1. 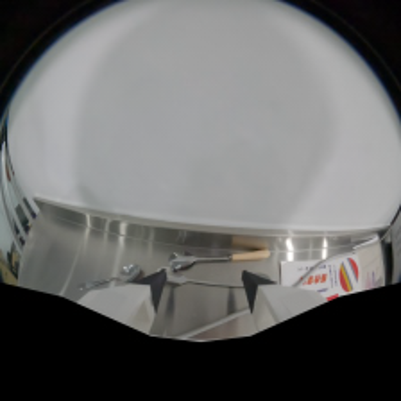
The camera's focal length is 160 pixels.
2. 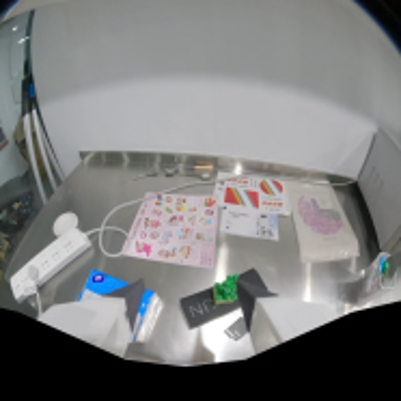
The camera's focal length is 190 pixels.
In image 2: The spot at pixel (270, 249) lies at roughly 16.3 inches from the camera.
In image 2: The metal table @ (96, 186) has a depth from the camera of 22.2 inches.
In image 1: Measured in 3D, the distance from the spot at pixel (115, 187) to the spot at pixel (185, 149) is 4.2 inches.
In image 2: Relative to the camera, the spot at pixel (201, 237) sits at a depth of 17.1 inches.
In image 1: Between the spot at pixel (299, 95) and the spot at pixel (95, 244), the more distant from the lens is the spot at pixel (95, 244).
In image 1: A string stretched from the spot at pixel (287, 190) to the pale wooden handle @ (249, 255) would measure 4.1 inches.
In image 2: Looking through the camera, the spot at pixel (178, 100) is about 19.7 inches away.
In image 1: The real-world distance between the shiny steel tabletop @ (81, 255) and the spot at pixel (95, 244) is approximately 1.4 inches.
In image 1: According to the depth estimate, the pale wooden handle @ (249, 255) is 8.0 inches from the camera.
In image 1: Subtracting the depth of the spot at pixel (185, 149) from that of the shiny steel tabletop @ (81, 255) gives 2.1 inches.
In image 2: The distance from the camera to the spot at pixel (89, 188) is 22.0 inches.
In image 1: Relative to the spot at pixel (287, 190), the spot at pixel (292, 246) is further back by 1.9 inches.
